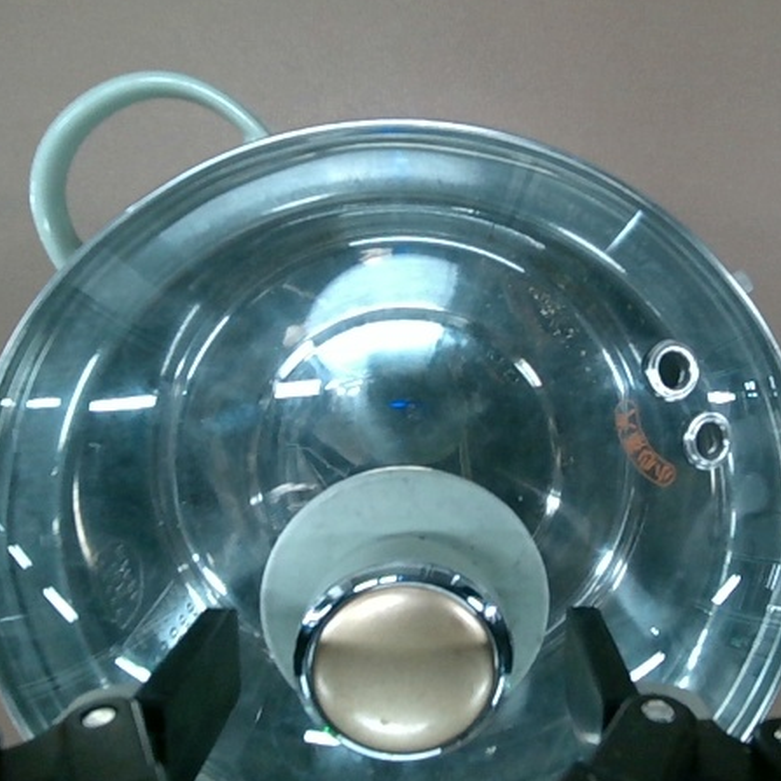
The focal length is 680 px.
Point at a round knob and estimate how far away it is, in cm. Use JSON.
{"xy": [406, 666], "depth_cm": 13.9}
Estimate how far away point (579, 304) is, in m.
0.22
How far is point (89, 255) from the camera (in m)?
0.18
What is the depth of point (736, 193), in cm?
32.0
